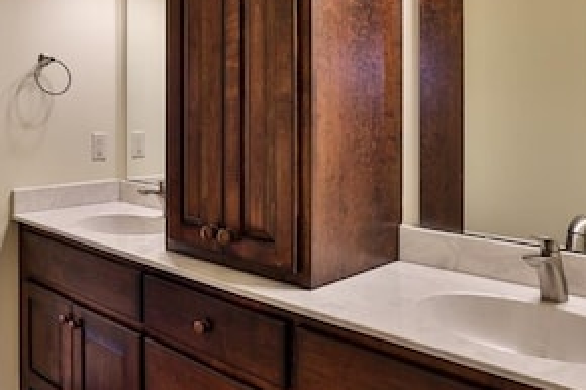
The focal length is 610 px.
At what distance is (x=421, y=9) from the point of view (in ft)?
5.97

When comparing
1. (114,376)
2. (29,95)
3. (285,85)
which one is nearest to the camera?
(285,85)

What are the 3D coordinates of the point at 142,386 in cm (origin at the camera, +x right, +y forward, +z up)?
(-47, 191, -58)

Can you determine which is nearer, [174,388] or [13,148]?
[174,388]

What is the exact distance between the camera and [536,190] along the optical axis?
175 centimetres

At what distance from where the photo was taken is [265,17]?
1588mm

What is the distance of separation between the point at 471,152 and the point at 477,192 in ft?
0.36

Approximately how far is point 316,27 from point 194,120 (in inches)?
19.1

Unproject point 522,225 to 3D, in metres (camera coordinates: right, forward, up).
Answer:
(0.58, 1.76, -0.06)

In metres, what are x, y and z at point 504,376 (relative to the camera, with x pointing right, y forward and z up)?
(0.35, 1.21, -0.31)

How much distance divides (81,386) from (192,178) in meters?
0.92

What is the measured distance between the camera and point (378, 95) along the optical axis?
1.79m

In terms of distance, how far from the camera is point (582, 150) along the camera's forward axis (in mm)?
1676

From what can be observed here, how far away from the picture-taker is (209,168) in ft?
5.84

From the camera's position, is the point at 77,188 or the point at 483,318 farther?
the point at 77,188

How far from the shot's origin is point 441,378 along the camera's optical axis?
1.29m

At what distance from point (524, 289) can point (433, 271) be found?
230mm

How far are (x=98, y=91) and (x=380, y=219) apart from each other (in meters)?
1.47

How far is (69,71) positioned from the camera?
8.24 ft

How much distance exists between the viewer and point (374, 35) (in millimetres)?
1752

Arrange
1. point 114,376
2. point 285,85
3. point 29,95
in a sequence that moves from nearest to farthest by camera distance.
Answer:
point 285,85, point 114,376, point 29,95

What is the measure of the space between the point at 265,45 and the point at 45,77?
1278mm

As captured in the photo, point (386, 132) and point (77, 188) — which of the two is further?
point (77, 188)
